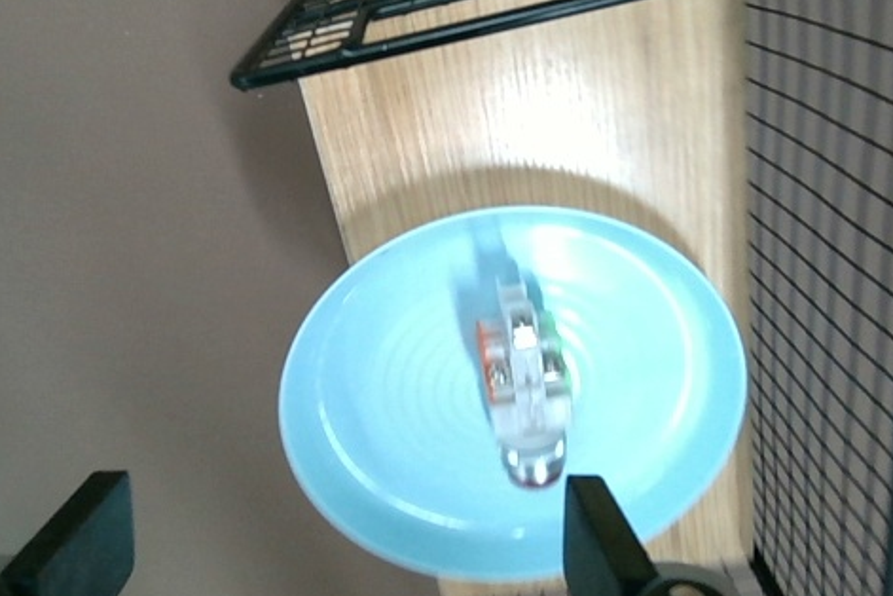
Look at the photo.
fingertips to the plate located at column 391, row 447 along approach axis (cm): 15.7
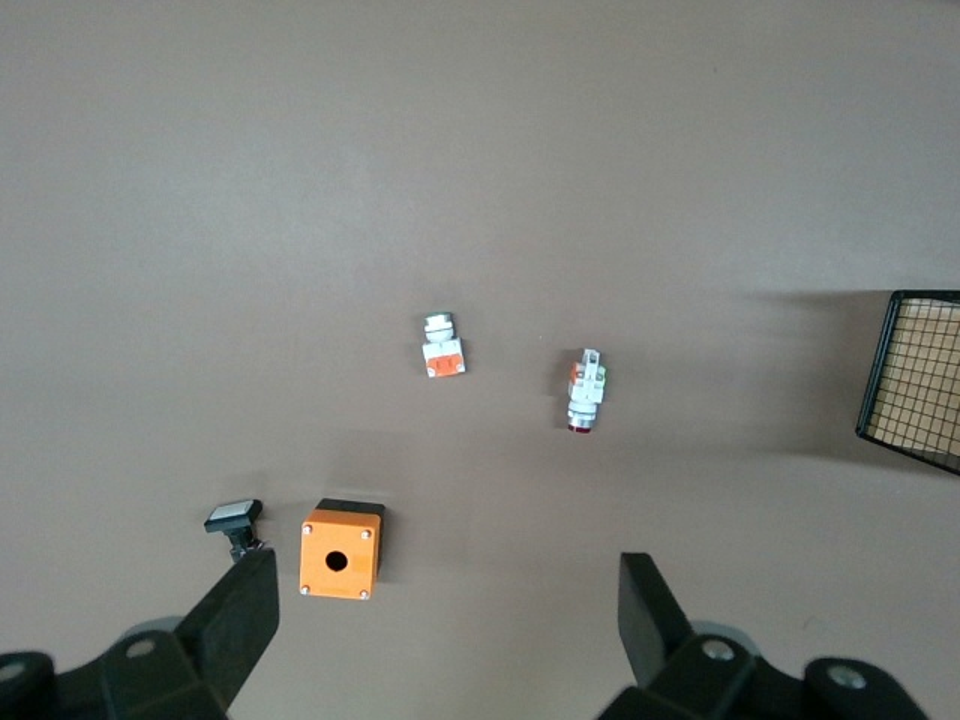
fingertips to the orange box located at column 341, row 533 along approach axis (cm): 39.7
